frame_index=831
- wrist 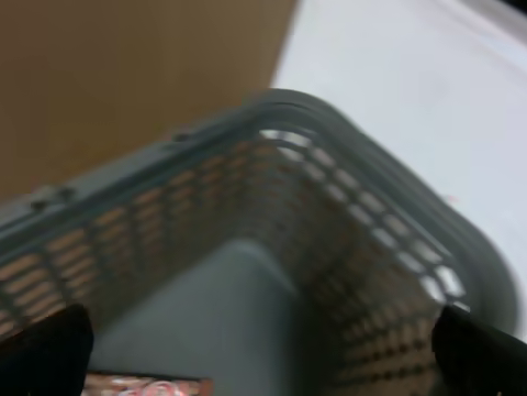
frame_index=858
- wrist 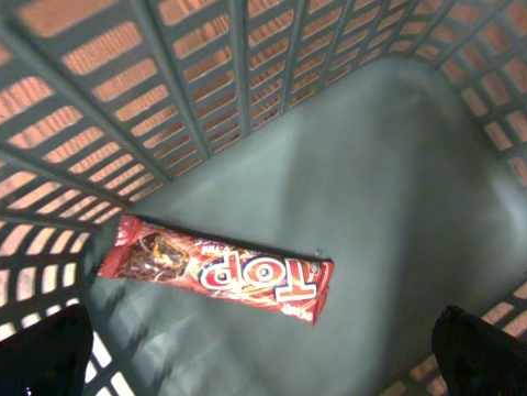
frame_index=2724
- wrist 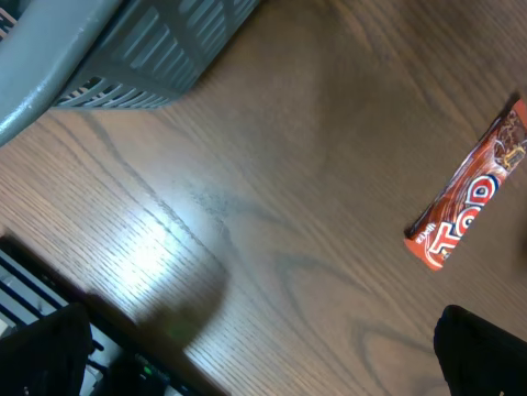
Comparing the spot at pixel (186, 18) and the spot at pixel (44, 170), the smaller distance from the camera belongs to the spot at pixel (186, 18).
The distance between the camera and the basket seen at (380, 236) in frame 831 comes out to 391 mm.
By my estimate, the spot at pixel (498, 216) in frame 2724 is 372 mm from the camera.
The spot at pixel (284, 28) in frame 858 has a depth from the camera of 178 mm.
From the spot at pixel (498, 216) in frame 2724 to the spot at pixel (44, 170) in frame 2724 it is 479 mm.
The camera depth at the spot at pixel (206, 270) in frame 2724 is 381 mm.
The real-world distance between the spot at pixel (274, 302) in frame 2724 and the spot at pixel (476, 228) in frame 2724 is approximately 228 mm.
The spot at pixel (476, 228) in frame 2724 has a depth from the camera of 374 mm.
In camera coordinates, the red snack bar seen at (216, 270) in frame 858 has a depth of 277 mm.
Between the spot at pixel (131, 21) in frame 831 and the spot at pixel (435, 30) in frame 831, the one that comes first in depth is the spot at pixel (131, 21) in frame 831.
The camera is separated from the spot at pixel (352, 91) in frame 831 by 519 mm.
